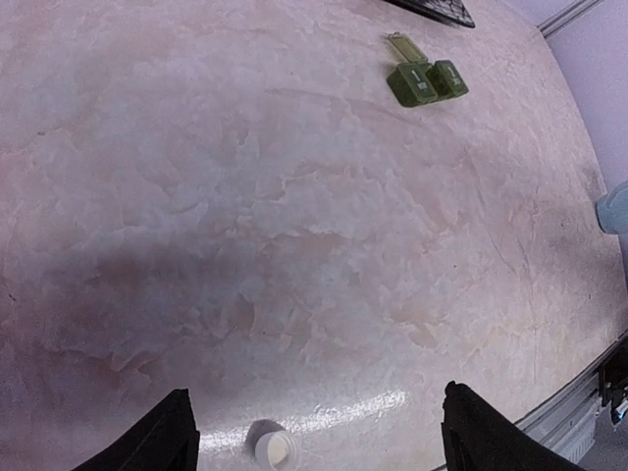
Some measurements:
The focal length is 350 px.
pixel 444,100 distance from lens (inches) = 12.7
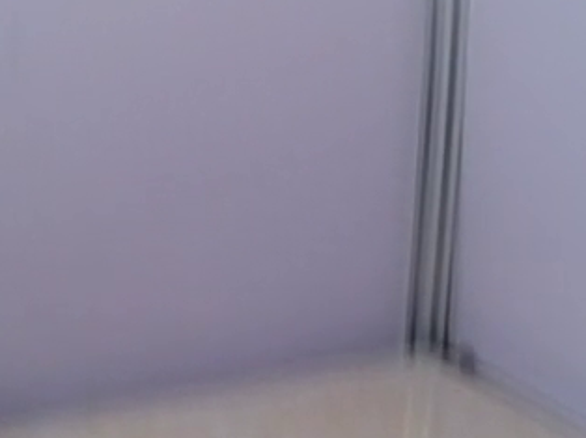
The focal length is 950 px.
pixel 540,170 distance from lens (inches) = 33.2
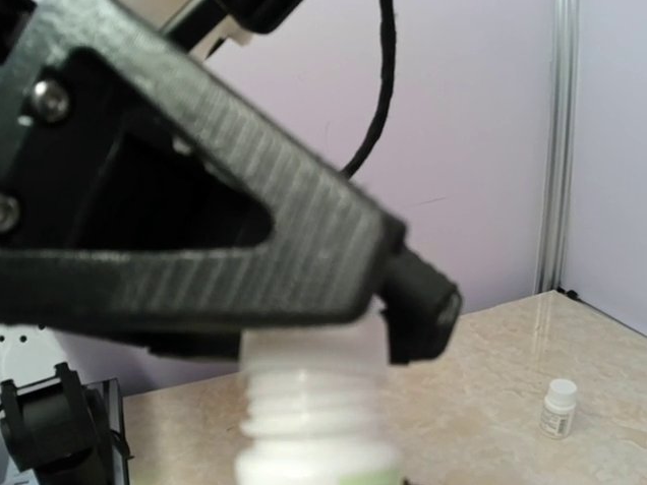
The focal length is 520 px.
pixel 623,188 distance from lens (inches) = 28.8
